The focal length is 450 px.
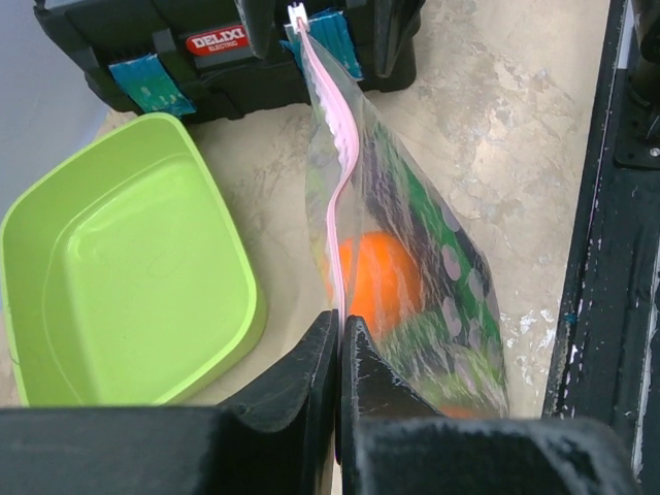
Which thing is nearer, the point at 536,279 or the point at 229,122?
the point at 536,279

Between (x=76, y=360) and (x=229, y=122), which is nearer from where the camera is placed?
(x=76, y=360)

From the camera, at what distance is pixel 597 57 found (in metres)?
0.502

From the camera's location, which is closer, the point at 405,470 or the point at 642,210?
the point at 405,470

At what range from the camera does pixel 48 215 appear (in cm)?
62.5

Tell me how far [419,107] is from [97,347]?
1.642 feet

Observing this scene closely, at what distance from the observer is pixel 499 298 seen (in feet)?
1.442

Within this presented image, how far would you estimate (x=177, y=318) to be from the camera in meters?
0.550

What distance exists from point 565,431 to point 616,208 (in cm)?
48.7

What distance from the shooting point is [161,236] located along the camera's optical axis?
1.989 feet

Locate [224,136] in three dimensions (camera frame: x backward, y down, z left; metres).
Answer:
(-0.640, -0.156, 0.147)

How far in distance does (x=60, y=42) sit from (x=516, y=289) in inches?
22.27

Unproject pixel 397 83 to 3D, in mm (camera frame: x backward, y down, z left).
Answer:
(-560, -209, -87)

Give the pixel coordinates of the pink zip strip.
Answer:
[340,126]

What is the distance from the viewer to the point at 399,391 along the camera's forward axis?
8.2 cm

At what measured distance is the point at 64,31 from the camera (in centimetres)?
50.9

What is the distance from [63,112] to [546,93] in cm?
68.8

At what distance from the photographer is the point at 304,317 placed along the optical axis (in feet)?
1.648
